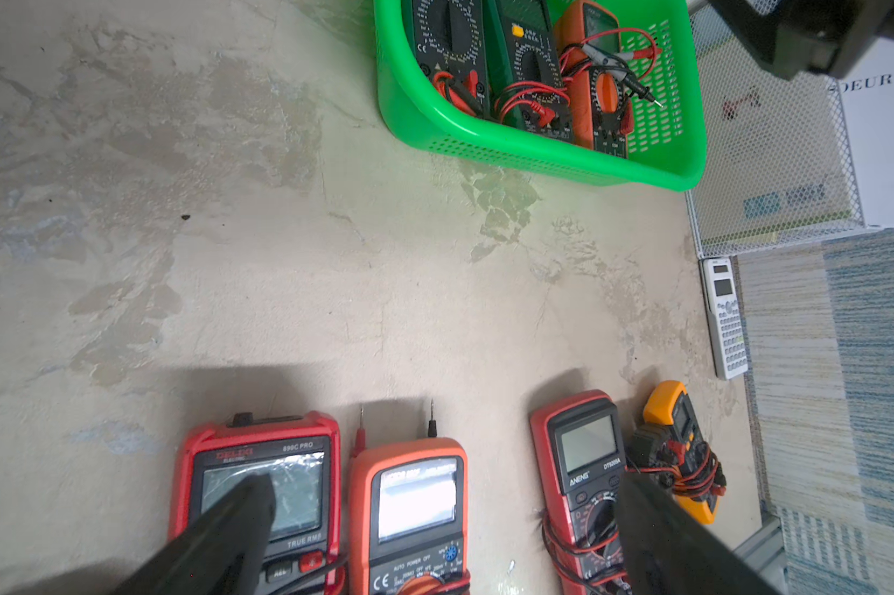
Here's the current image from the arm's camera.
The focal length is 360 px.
fingertip distance (the red-and-black multimeter located at <290, 448>):
13.5 centimetres.
the orange meter located at <408, 479> along-axis distance ahead of gripper:
9.1 centimetres.
side offset from the fingertips to the orange meter located at <408, 479>:
Left by 2.5 centimetres.
